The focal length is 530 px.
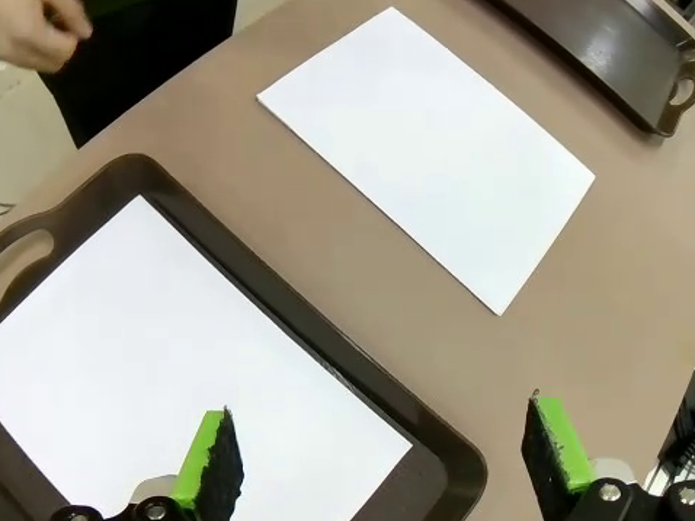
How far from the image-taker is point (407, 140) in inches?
19.35

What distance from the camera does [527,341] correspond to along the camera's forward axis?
446 mm

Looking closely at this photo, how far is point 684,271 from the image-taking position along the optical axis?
52.0 centimetres

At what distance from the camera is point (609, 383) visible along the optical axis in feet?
1.48

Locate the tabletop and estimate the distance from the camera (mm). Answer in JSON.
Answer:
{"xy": [618, 332], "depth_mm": 471}

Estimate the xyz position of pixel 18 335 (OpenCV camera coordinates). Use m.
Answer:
(-0.256, 0.059, 0.352)

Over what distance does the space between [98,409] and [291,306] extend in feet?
0.55

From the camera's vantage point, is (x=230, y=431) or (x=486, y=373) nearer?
(x=230, y=431)

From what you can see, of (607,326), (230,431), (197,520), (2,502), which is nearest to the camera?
(197,520)

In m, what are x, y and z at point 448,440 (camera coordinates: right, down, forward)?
(0.077, 0.137, 0.382)

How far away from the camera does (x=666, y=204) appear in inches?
21.55

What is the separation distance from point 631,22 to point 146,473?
2.726ft

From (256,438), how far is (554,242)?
0.33 m

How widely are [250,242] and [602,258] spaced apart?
1.142 feet

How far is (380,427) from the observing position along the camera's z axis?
389mm

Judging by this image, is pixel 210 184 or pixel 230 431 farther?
pixel 210 184

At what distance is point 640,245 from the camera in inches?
20.28

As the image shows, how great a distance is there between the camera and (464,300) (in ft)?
1.47
